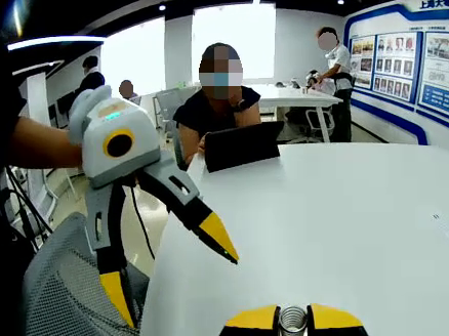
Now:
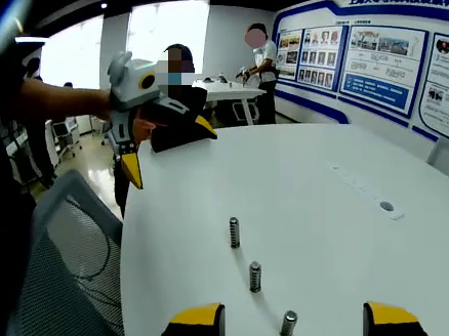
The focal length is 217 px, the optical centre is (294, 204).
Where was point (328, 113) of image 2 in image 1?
[406, 127]
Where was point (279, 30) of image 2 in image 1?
[350, 35]
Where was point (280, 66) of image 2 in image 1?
[354, 73]
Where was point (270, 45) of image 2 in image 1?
[341, 50]
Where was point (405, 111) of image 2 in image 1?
out of view
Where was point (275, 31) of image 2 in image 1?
[346, 36]
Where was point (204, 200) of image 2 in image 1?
[262, 264]
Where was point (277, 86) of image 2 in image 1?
[353, 95]
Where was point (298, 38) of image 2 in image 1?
[372, 44]
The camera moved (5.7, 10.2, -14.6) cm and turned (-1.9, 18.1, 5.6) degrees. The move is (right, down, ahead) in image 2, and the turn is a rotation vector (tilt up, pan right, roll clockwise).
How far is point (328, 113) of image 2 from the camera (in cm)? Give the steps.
In image 1: (406, 127)
Lens distortion: too large to triangulate
Depth by eye ≈ 310.3 cm
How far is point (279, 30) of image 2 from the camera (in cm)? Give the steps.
In image 1: (350, 35)
Lens distortion: too large to triangulate
Depth by eye ≈ 354.9 cm
